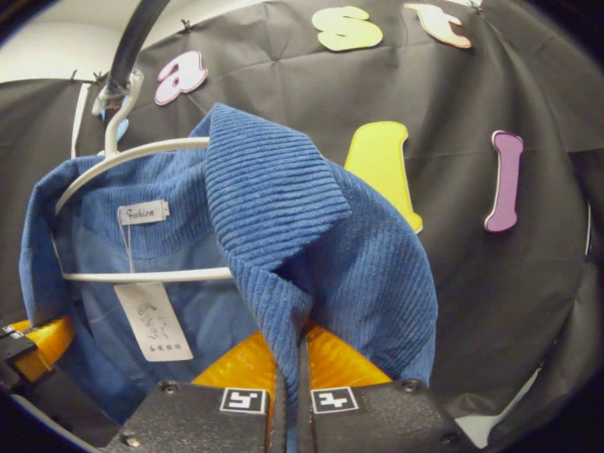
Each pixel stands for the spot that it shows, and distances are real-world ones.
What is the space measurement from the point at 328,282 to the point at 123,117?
20.4 cm

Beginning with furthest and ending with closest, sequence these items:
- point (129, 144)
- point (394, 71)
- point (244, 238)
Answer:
1. point (129, 144)
2. point (394, 71)
3. point (244, 238)

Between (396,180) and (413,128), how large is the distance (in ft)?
0.515

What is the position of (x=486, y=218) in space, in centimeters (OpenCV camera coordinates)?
(45.9, -2.3, 48.1)

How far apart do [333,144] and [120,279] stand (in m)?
0.508

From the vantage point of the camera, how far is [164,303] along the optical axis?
0.169 m

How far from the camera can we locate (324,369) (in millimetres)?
86

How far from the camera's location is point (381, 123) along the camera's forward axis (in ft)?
1.641

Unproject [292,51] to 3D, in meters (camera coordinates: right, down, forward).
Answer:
(-0.018, -0.579, 0.538)

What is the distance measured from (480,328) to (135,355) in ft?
2.653

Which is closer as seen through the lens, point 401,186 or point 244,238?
point 244,238

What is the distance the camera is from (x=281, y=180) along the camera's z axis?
11.0 cm

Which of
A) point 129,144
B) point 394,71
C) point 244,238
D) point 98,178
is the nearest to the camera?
point 244,238

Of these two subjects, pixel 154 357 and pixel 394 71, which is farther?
pixel 394 71

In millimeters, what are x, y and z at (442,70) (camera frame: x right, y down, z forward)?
(394, -484, 453)

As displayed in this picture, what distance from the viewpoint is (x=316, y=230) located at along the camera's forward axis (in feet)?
0.353

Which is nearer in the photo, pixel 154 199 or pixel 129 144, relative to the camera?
pixel 154 199

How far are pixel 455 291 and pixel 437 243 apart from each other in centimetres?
17.2

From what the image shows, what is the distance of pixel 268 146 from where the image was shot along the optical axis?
0.376 ft

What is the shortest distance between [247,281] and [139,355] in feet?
0.682

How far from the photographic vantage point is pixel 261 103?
1.836ft

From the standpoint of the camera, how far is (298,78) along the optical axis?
54.2cm

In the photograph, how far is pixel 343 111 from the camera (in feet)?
1.723
